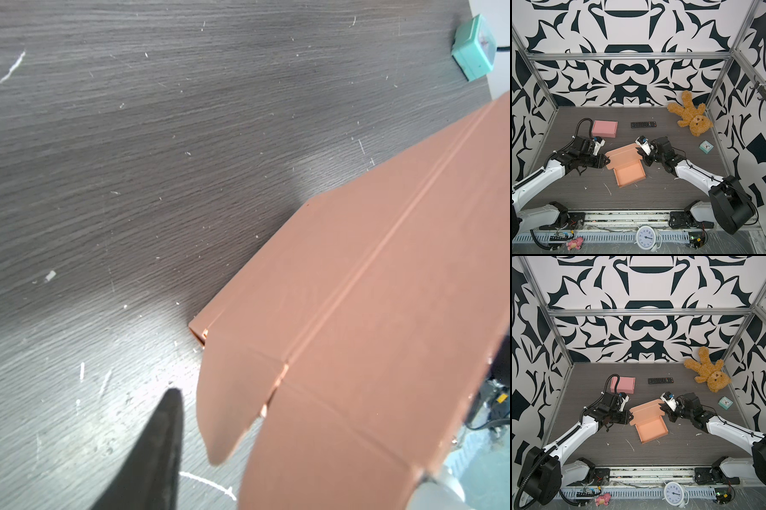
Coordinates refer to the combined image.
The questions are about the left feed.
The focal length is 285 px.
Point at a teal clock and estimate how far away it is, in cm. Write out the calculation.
Position in the image: (473, 53)
Endpoints: (461, 23), (488, 72)
Size in pixels = √((488 - 461)² + (72 - 23)²) = 56 px
Real size ≈ 8.2 cm
Distance from the camera = focal length × real size / size in pixels = 285 × 8.2 / 56 = 41.7 cm
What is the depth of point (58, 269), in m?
0.172
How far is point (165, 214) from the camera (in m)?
0.205
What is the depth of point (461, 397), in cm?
5.9
